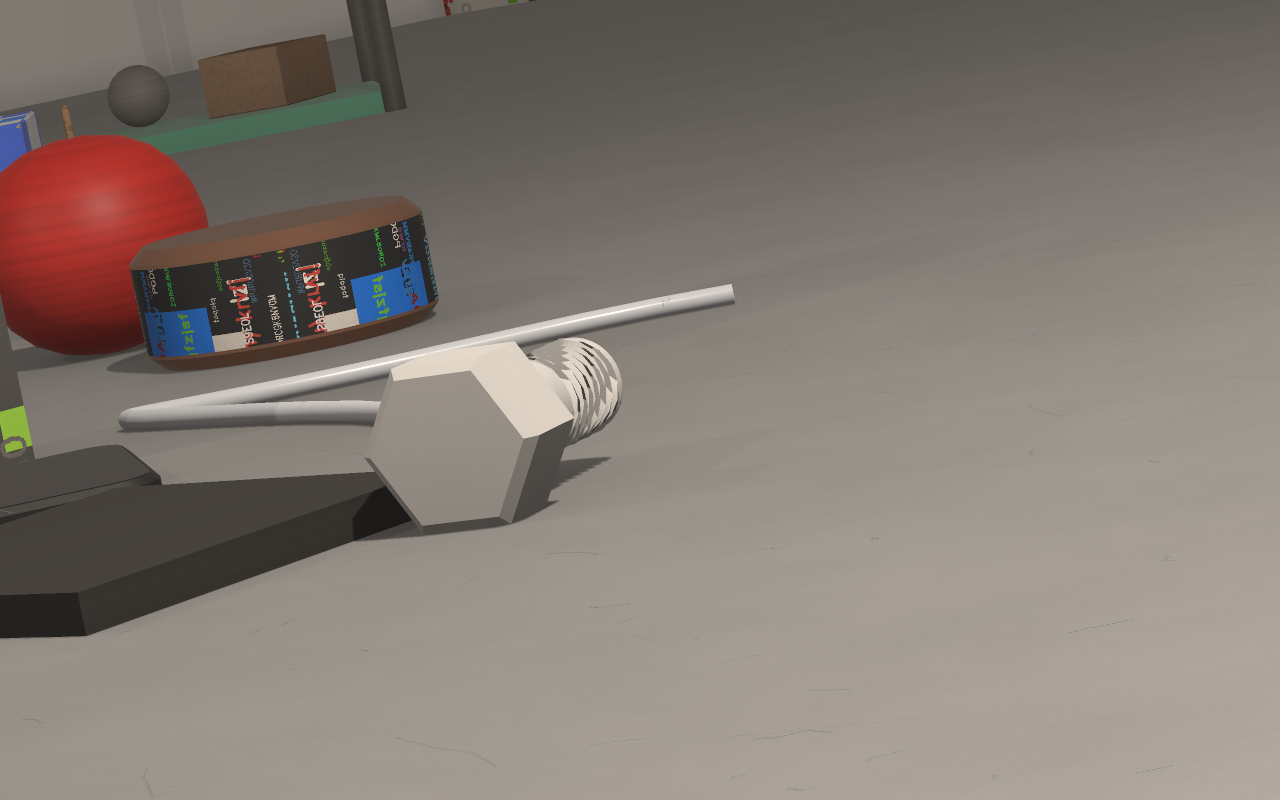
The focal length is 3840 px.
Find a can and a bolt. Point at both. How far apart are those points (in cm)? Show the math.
Can: at (284, 283), depth ≈ 106.2 cm
Bolt: at (487, 428), depth ≈ 69.4 cm
Gap in the image plane ≈ 8.0 cm
Depth gap = 106.2 − 69.4 = 36.8 cm
Total distance = √(gap in the image plane² + depth gap²) = √(8.0² + 36.8²) = 37.7 cm
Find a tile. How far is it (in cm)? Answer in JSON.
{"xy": [173, 545], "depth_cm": 69.7}
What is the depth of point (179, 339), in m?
1.075
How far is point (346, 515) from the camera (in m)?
0.713
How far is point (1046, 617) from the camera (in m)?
0.529
